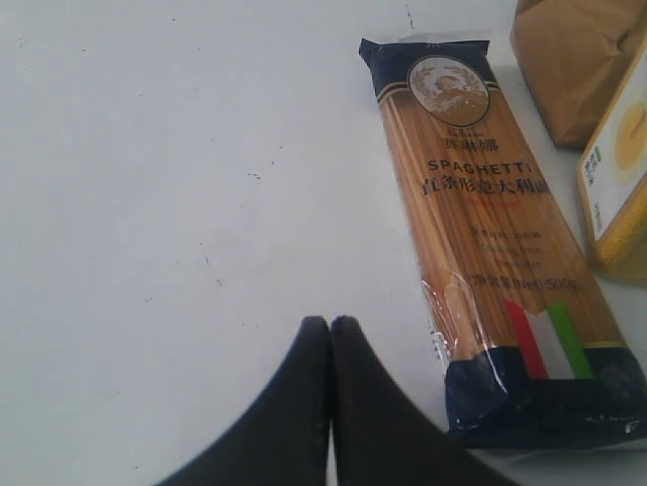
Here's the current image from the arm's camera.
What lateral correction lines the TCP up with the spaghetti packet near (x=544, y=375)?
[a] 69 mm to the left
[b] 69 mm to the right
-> [b] 69 mm to the right
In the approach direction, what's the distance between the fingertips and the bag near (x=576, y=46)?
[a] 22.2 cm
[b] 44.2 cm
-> [a] 22.2 cm
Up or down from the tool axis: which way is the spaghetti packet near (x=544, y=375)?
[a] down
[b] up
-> [a] down
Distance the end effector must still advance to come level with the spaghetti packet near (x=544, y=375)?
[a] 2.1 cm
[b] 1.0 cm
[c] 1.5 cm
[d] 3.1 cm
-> [d] 3.1 cm
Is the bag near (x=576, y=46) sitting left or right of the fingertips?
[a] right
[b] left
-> [a] right
